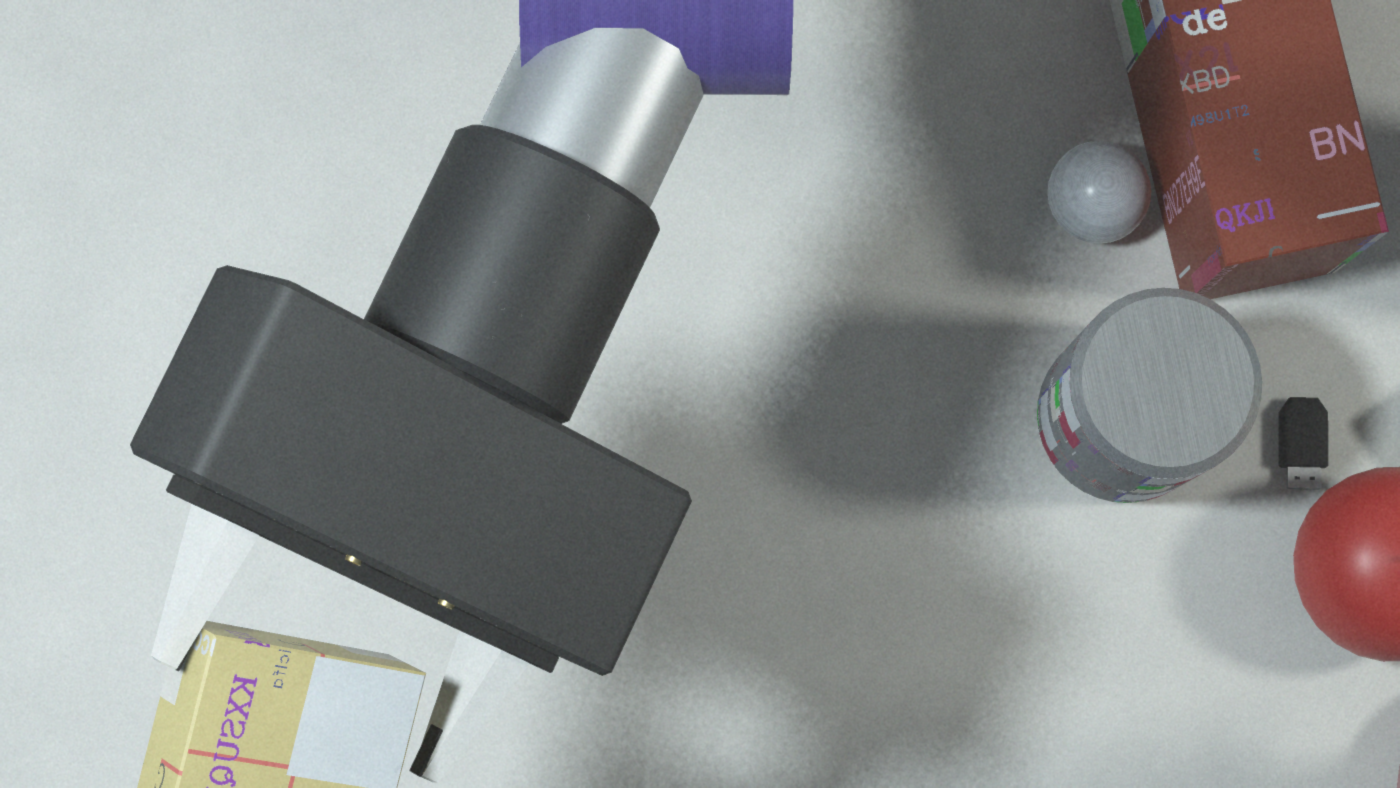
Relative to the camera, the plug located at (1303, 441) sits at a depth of 1.192 m.
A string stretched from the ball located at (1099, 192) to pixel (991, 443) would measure 0.115 m.
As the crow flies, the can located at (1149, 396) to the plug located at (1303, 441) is 0.128 m.
